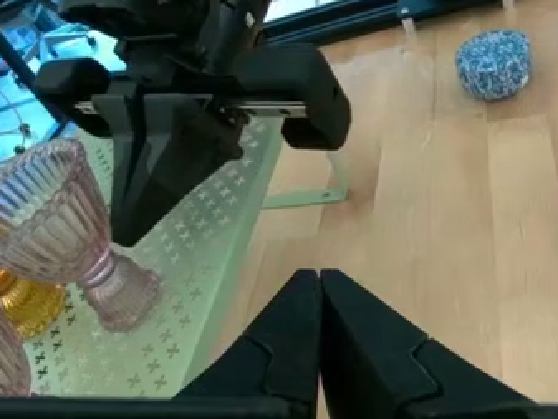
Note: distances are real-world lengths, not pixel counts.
### How far off is pixel (226,300) from pixel (383,418)? Tell me briefly.
8.6 inches or so.

### From the camera's viewpoint, is pixel (383,418) closer in than pixel (490,290)? Yes or no?
Yes

### What's the range from the camera to pixel (381,5)? Tell me briefly.
It's about 26.5 inches away.

### Which object lies further away from the lens, pixel (184,126) or pixel (2,103)? Tell me briefly.
It would be pixel (2,103).

### If you stretched a string from pixel (182,131) straight to pixel (381,5), how long would it be? Tell me briefly.
Best guess: 19.4 inches.

### Checking: how far is pixel (226,300) from my camera right now? Tell me briefly.
Somewhere near 10.9 inches.

### Range to pixel (182,131)? Tell me briefly.
About 10.6 inches from the camera.

### Length of the straight line joining pixel (490,290) and pixel (2,103)? Tell me briefly.
147.3 inches or so.

